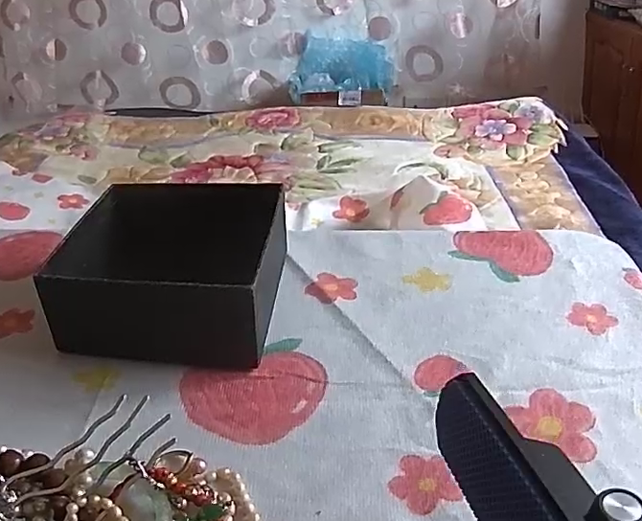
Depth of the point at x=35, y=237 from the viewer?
1.5ft
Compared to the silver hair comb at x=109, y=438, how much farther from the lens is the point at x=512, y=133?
3.5ft
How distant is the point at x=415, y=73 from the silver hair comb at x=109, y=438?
6.7ft
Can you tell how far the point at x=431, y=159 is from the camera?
4.2ft
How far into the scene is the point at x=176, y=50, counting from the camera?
6.8ft
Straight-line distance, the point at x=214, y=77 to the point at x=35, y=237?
5.9ft
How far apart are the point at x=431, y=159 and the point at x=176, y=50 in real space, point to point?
4.0ft
